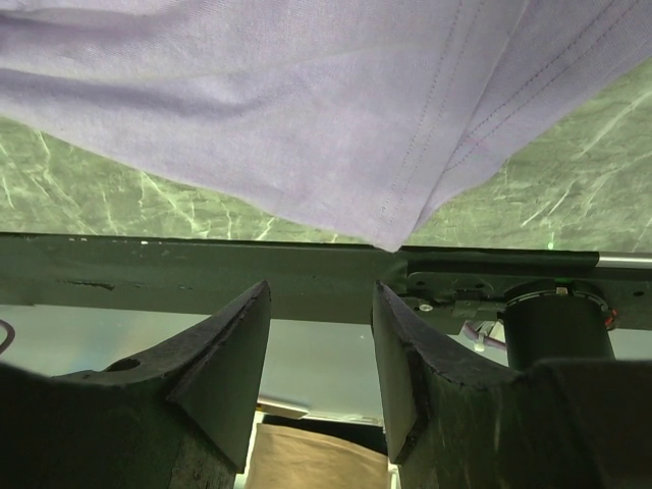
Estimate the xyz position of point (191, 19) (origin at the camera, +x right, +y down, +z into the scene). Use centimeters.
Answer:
(-5.1, -7.9, 14.1)

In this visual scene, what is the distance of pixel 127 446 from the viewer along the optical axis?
0.182ft

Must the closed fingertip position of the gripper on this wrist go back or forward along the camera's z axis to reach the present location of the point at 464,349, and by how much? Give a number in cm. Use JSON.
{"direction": "back", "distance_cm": 6.4}

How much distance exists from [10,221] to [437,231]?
31.9 centimetres

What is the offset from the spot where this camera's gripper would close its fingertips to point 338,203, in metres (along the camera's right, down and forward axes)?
(0.008, -0.040, 0.073)

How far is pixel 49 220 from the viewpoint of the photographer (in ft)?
0.973

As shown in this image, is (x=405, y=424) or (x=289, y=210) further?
(x=289, y=210)

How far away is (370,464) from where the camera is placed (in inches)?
38.39

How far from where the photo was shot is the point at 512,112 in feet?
0.571

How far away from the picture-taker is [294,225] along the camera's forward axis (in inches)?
10.36

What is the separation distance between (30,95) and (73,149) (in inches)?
2.04

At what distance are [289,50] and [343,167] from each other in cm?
6.9

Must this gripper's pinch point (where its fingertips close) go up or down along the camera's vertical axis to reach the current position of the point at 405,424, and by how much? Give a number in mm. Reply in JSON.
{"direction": "down", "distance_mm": 17}

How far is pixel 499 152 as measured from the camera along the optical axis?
19.3cm

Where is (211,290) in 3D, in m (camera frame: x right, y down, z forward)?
(-0.107, 0.042, 0.348)

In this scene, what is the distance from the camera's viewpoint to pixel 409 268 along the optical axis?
28.2cm

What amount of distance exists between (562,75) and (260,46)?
119 millimetres

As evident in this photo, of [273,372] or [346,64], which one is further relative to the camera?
[273,372]

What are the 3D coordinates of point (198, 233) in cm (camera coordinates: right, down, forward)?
(-9.7, -0.6, 28.6)

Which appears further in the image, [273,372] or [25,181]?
[273,372]

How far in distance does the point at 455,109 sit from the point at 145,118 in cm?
14.2

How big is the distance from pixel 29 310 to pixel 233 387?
0.478m

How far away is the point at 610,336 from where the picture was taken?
33.5 centimetres

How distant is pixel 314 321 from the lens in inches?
14.90

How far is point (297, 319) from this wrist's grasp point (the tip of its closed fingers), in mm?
235

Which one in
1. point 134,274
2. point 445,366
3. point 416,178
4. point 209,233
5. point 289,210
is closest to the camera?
point 445,366

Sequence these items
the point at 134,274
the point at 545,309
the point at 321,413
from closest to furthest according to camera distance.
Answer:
1. the point at 545,309
2. the point at 134,274
3. the point at 321,413
